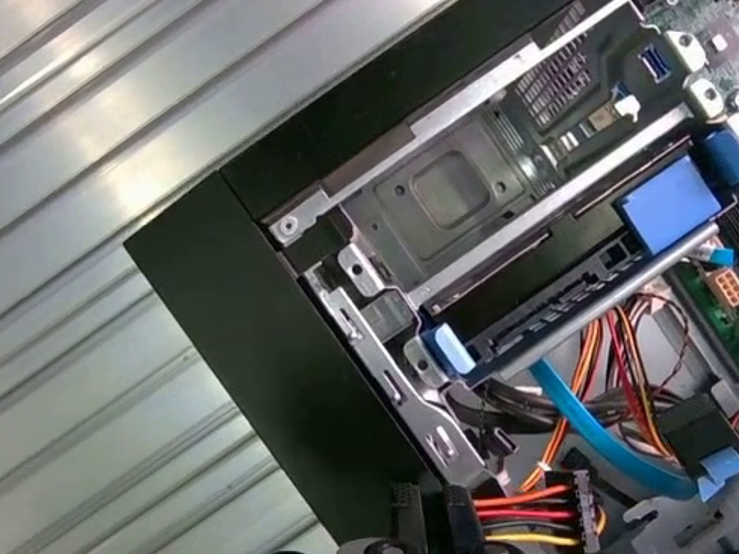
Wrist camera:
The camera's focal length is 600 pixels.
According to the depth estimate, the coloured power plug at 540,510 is 17 centimetres from the camera.
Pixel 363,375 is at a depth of 18 centimetres.
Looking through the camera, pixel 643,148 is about 19 centimetres away.
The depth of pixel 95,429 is 36 centimetres.
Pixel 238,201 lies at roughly 17 centimetres from the camera.
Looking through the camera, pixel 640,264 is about 20 centimetres away.
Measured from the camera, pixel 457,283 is 19 centimetres away.
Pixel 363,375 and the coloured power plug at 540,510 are 7 centimetres apart.
